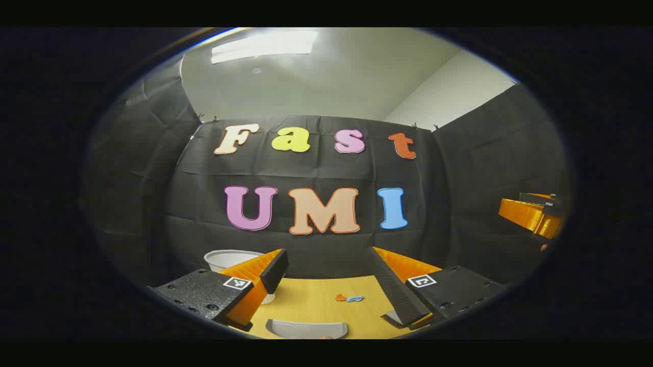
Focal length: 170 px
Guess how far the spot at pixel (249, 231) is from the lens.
Somewhere near 0.505 metres.

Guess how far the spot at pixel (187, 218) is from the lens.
Somewhere near 0.479 metres.

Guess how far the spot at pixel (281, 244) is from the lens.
Somewhere near 0.508 metres.

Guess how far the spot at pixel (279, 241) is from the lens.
Somewhere near 0.508 metres.

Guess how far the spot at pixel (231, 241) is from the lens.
Somewhere near 0.490 metres.

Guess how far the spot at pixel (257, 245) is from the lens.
Somewhere near 0.499 metres.

